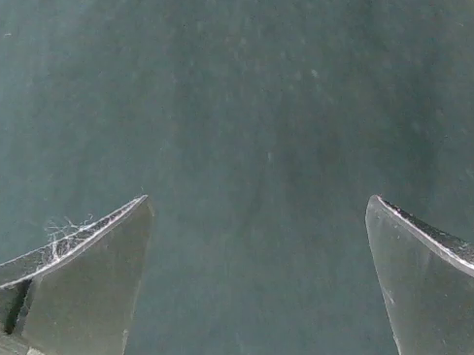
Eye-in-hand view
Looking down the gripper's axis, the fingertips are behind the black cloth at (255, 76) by 10.9 centimetres.
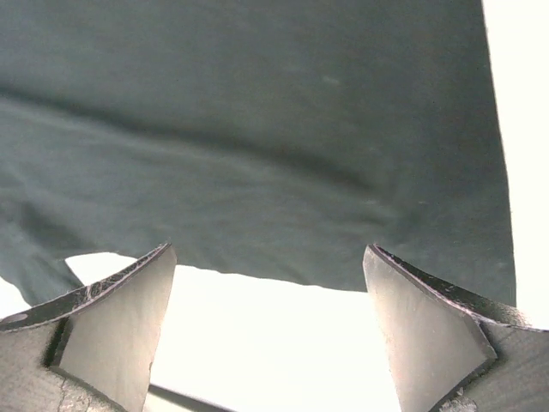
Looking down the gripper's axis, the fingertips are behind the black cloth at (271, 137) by 5.9 centimetres.
